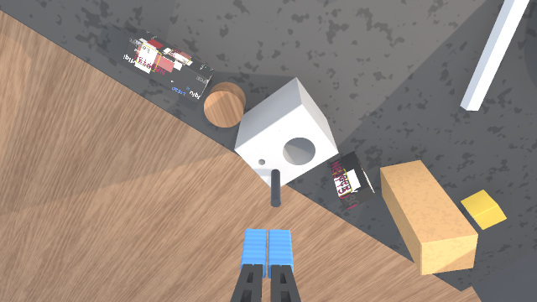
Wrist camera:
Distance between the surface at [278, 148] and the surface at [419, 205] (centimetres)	13.3
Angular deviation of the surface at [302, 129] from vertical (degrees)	90
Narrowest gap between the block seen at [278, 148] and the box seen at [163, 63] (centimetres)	4.1
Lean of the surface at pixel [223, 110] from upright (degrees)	90
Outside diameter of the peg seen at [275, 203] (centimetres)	0.7
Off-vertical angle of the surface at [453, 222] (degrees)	0
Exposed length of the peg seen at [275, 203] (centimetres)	3.6
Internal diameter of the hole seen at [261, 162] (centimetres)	0.6
